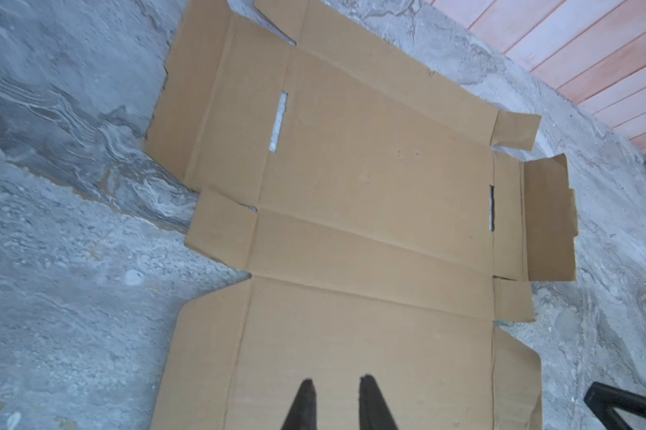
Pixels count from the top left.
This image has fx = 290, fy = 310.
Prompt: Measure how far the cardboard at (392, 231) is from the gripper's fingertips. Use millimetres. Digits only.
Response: 208

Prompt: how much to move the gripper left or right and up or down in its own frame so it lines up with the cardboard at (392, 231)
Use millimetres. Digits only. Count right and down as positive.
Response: 59, 43

